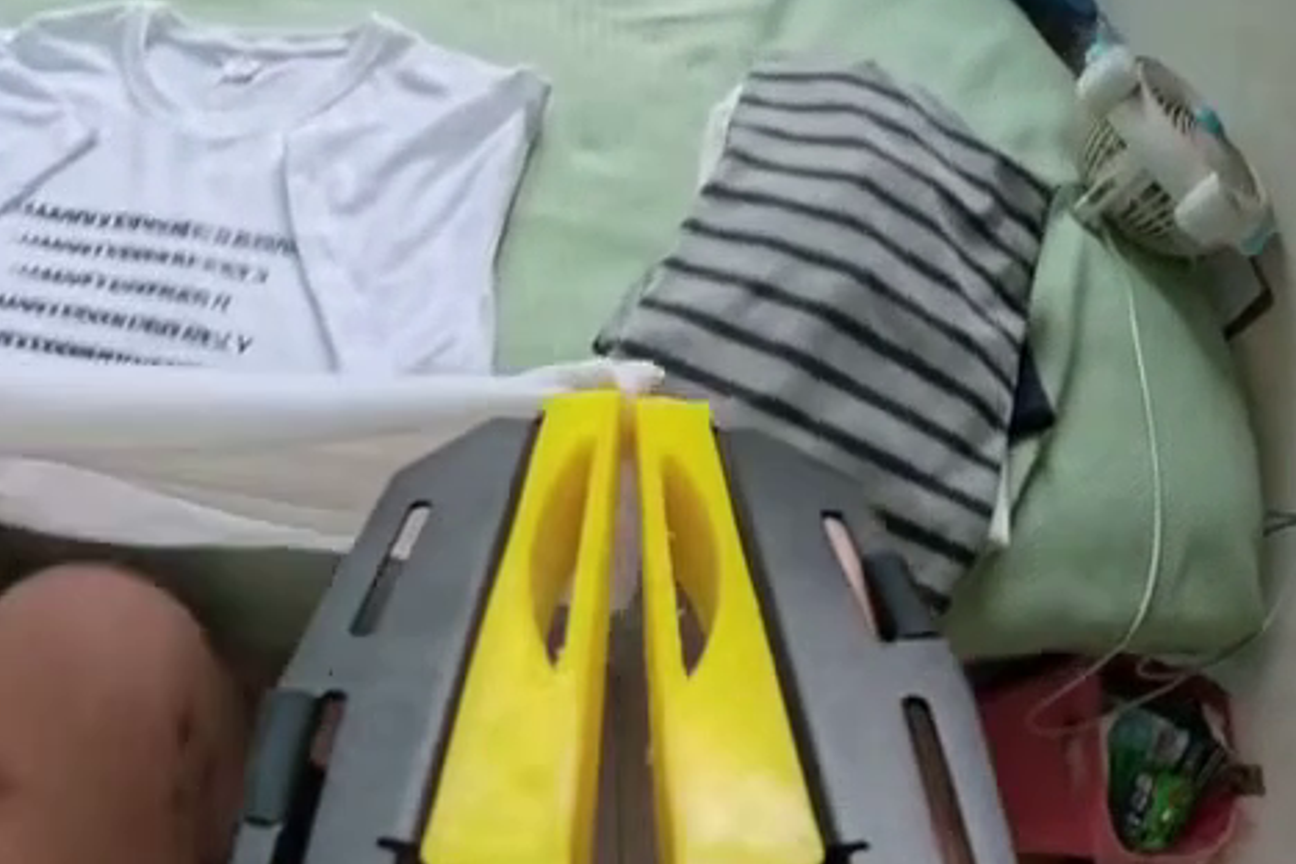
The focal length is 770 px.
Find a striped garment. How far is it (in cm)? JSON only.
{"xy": [851, 275], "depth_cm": 51.3}
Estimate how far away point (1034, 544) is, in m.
0.57
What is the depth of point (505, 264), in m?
0.53
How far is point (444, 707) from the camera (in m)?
0.07
